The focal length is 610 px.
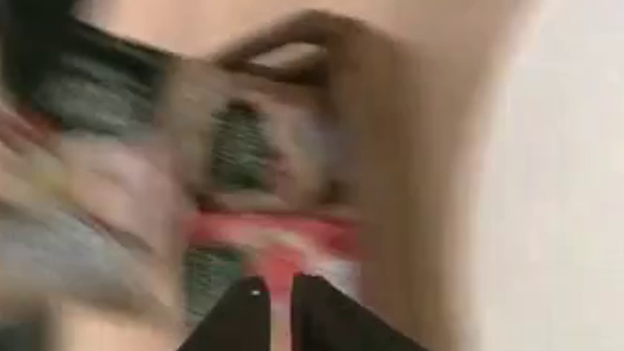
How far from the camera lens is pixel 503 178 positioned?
0.258 metres

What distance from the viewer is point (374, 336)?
80mm

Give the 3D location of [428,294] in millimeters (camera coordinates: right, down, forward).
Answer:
(48, 50, 266)

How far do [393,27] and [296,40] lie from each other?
2.01 inches

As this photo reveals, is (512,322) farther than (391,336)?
Yes

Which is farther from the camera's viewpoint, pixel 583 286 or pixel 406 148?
pixel 406 148

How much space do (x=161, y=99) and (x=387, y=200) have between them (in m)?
0.104

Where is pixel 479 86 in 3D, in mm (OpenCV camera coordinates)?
(69, -38, 271)

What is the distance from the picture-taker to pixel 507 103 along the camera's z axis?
261mm

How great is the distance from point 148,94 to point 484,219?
148mm

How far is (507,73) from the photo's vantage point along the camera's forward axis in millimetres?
264

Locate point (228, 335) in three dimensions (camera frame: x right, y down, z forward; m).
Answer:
(-0.011, 0.021, 0.078)

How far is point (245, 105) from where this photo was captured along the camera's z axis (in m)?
0.265

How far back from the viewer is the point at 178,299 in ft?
0.803

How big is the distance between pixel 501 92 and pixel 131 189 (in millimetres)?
157

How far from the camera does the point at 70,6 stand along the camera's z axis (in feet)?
0.443

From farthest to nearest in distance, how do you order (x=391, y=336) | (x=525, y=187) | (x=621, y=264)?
(x=525, y=187), (x=621, y=264), (x=391, y=336)

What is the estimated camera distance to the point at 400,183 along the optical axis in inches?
10.69

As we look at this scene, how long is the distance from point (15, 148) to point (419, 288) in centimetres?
18.0

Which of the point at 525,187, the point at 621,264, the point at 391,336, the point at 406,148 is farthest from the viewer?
the point at 406,148

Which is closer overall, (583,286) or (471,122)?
(583,286)

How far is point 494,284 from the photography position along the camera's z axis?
0.254 metres

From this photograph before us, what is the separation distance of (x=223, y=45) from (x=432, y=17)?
0.472 feet
